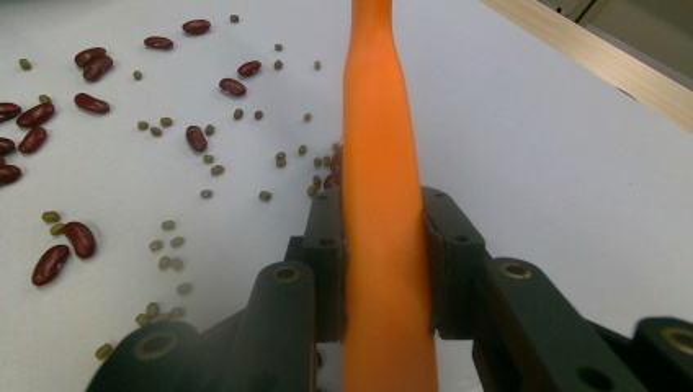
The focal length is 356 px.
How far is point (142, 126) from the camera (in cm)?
17.1
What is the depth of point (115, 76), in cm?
18.5
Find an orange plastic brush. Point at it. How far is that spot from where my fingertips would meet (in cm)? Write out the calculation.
Where the fingertips would meet: pixel (373, 222), depth: about 11.2 cm
Orange plastic brush: pixel (381, 203), depth: about 8.5 cm
Ahead = object depth - fingertip depth = 8.5 - 11.2 = -2.7 cm
Right of the fingertips: about 0.0 cm
Down from the fingertips: about -0.7 cm
Distance = sqrt(ahead^2 + right^2 + down^2) = sqrt((-2.7)^2 + 0.0^2 + (-0.7)^2) = 2.8 cm
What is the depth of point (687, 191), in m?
0.22
